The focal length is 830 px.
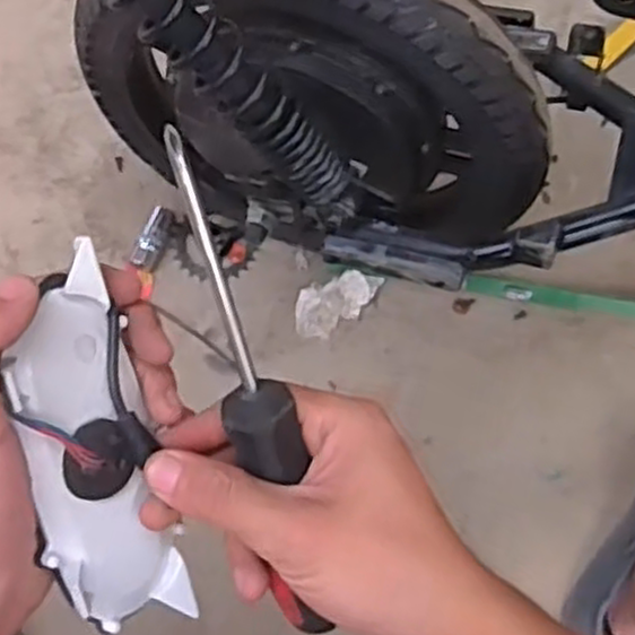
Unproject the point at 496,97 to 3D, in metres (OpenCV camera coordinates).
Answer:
(0.121, -0.148, 0.557)

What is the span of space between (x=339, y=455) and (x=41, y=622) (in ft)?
1.85

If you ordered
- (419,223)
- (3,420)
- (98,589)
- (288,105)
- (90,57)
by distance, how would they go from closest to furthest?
(3,420) → (98,589) → (288,105) → (90,57) → (419,223)

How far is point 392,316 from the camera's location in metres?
0.87

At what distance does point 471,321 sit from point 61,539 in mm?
627

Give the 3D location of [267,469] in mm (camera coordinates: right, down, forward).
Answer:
(-18, 55, 304)

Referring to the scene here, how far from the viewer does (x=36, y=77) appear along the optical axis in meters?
0.94

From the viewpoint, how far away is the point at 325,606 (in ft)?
0.94

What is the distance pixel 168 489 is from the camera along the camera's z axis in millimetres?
300

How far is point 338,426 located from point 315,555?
47 millimetres

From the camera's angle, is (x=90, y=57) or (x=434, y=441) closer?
(x=90, y=57)

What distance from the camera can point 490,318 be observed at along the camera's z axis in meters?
0.88

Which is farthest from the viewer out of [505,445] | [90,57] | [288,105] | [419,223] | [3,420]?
[505,445]

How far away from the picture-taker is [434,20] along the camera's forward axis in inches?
20.41

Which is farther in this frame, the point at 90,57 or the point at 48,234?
the point at 48,234

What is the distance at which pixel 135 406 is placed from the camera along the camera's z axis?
0.32m

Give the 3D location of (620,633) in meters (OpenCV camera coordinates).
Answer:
(0.267, 0.277, 0.752)

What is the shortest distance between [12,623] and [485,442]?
23.93 inches

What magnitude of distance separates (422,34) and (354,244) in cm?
15.9

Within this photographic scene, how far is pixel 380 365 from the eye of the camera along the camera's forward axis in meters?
0.86

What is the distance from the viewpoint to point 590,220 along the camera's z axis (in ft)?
1.95

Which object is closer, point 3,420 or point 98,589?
point 3,420

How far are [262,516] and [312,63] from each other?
0.39 m
